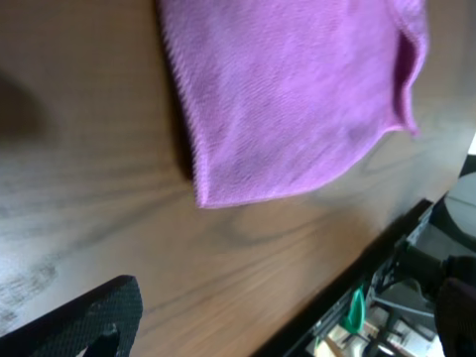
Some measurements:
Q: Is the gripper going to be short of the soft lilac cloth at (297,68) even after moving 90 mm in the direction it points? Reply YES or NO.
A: YES
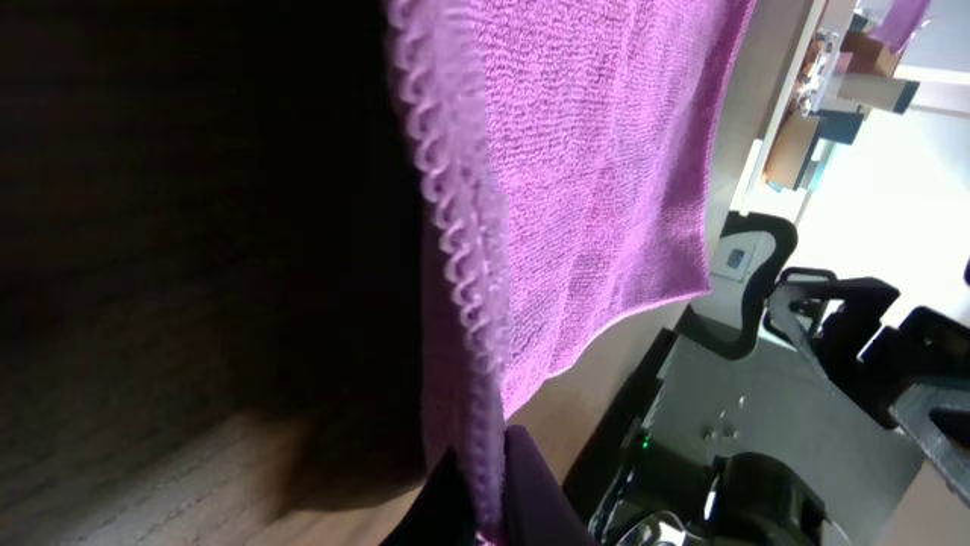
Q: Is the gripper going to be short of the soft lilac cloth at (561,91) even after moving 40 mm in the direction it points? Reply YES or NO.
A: YES
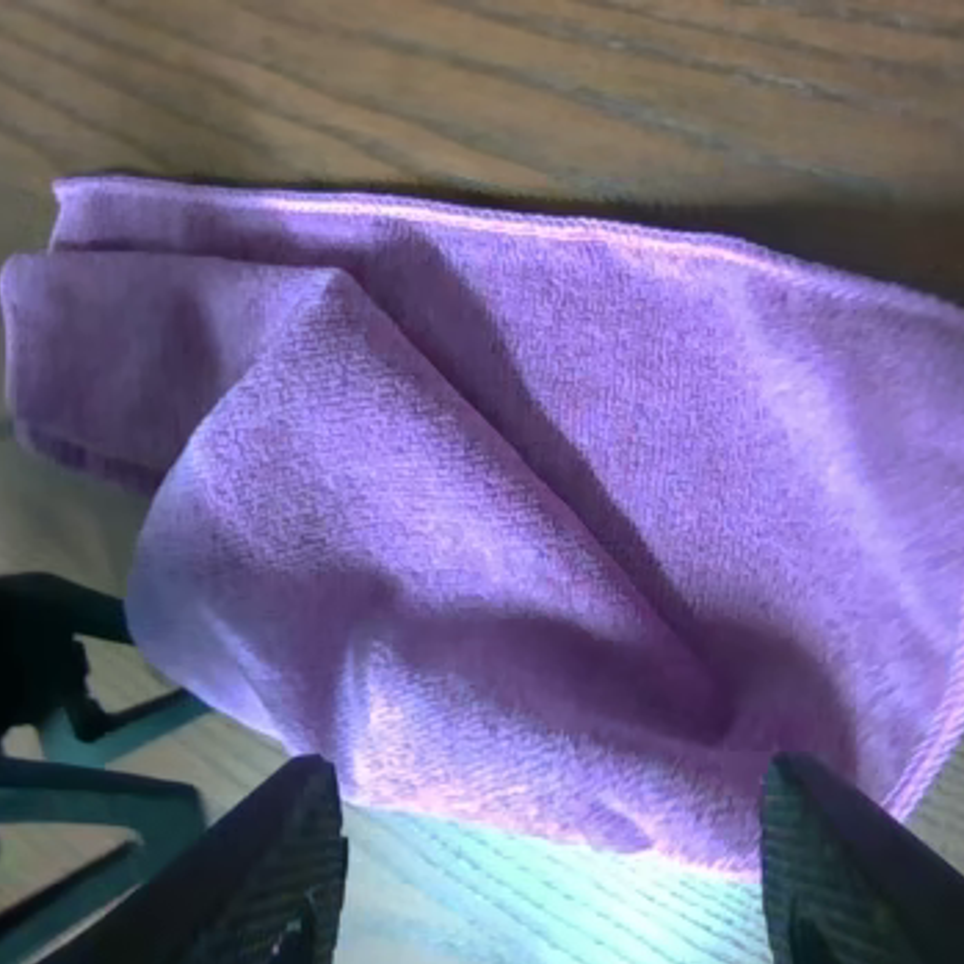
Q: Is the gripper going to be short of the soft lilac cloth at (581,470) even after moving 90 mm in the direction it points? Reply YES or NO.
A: YES
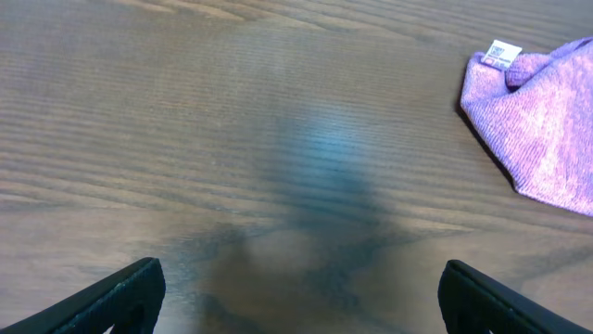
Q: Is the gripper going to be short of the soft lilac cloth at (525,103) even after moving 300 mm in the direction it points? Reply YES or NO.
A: NO
